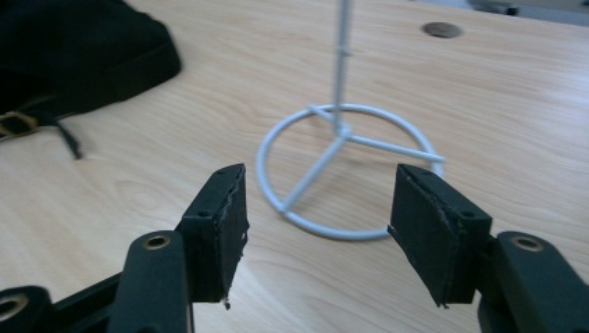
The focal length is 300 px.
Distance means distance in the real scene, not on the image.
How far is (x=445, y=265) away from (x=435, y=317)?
0.103 m

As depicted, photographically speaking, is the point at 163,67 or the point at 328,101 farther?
the point at 163,67

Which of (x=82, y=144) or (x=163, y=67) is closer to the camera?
(x=82, y=144)

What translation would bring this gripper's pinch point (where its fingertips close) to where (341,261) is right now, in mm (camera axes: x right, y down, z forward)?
(19, 49, 64)

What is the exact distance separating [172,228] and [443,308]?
166 millimetres

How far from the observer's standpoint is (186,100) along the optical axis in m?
0.298

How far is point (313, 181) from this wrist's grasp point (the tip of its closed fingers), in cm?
10.7

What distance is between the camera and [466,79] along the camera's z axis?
302mm

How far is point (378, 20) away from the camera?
412 millimetres

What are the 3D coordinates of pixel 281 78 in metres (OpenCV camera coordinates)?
(-0.013, -0.093, 0.318)

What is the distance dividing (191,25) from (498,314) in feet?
1.535

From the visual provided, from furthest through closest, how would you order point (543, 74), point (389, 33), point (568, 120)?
point (389, 33) > point (543, 74) > point (568, 120)

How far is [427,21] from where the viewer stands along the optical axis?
1.322ft

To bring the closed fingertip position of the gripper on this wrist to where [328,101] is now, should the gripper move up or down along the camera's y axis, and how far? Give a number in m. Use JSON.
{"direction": "up", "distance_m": 0.067}

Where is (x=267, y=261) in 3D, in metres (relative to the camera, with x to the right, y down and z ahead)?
(-0.016, 0.057, 0.179)

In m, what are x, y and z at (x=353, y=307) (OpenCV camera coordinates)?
(0.031, 0.075, 0.159)

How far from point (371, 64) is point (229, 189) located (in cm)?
29.1

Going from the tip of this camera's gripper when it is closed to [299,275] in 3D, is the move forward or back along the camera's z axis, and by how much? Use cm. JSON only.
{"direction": "forward", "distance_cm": 6.0}

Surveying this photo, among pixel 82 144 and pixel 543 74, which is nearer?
pixel 82 144

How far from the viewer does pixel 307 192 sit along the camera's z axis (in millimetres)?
213

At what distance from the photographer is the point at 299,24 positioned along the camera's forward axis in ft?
1.348

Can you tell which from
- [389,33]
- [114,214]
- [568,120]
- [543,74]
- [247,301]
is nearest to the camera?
[247,301]

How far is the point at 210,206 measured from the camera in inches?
2.94

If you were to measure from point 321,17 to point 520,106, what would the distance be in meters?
0.275

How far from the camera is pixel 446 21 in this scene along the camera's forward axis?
1.313ft

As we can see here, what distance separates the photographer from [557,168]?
0.714 ft

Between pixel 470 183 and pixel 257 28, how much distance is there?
12.94 inches
